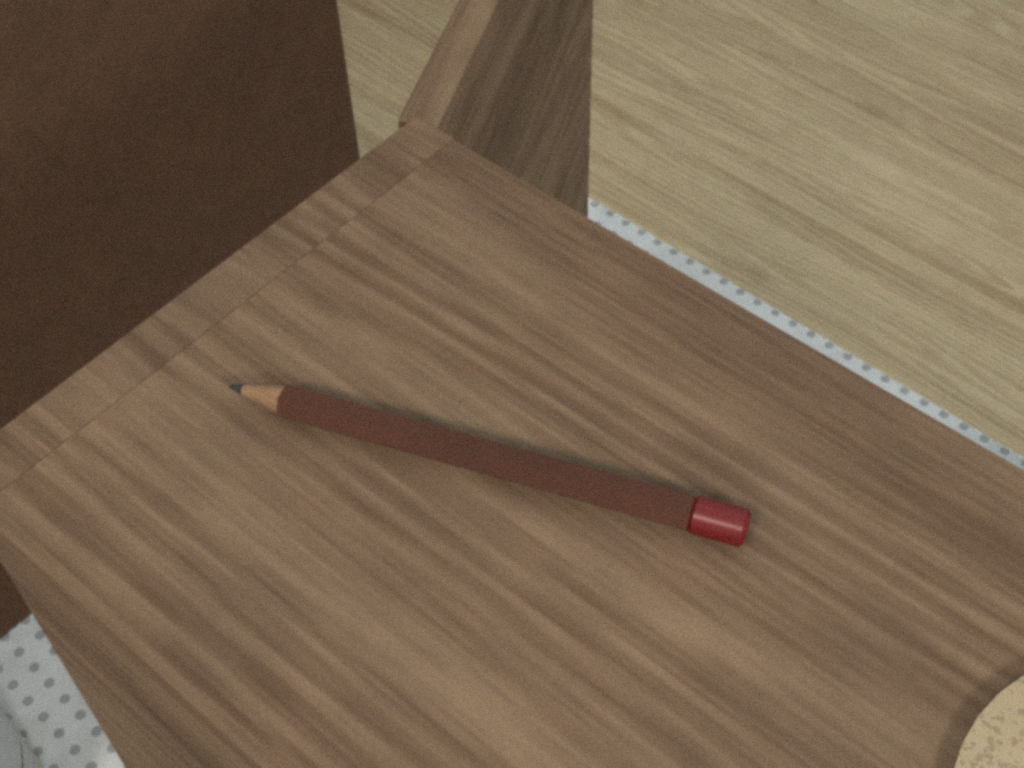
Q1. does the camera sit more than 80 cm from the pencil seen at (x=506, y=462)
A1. no

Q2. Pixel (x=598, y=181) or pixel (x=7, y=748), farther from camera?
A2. pixel (x=598, y=181)

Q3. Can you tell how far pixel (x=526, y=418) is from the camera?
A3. about 38.6 cm

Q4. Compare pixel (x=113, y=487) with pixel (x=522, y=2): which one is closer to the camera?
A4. pixel (x=113, y=487)

